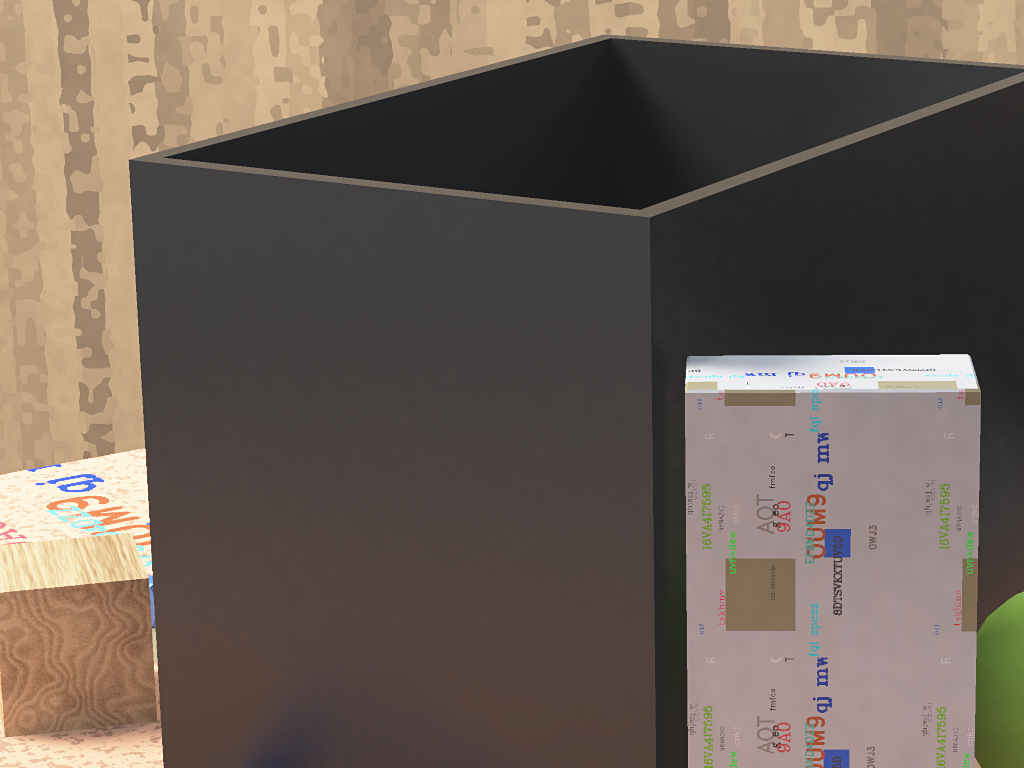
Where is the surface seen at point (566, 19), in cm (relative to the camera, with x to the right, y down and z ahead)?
(6.4, -42.5, 352.3)

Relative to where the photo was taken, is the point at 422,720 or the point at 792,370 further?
the point at 422,720

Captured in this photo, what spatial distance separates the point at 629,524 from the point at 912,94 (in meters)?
0.307

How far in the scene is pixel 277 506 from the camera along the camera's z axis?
0.997m

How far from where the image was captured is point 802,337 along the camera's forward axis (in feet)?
3.224

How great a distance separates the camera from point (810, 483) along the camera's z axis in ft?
2.876

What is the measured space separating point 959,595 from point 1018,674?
10.5 cm

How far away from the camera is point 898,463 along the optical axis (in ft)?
2.864

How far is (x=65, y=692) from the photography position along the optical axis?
109.8 centimetres

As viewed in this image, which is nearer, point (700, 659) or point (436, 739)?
point (700, 659)

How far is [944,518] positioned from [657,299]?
0.107 meters

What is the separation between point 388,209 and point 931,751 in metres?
0.236

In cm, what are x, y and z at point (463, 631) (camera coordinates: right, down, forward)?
(-1.5, 7.9, 96.6)

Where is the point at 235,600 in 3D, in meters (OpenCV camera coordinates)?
(-0.093, 0.073, 1.017)

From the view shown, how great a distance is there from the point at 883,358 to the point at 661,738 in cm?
13.9

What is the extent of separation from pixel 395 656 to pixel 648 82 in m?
0.332

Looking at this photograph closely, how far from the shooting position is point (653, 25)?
3.505m

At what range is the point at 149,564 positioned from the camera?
4.214 feet

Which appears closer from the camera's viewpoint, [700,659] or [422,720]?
[700,659]

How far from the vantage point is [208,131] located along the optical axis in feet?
11.953

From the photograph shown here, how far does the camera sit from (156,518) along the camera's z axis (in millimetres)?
1028
